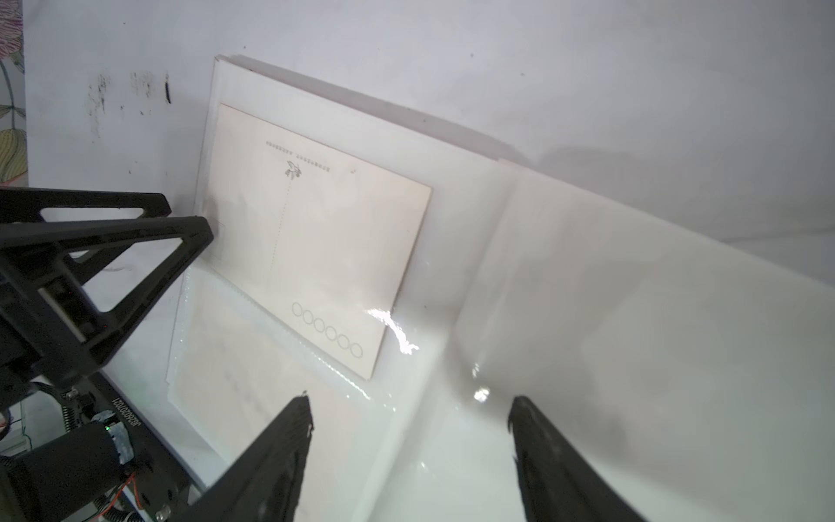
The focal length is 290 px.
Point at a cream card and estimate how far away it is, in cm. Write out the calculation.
Pixel: (325, 234)
Opposite edges: (267, 310), (333, 148)
Size in pixels = sqrt((333 - 267)^2 + (310 - 148)^2) = 175 px
True size: about 9.6 cm
Distance from the camera = focal length * true size / size in pixels = 290 * 9.6 / 175 = 15.9 cm
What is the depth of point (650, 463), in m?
0.106
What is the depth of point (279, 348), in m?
0.172
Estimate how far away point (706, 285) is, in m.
0.093
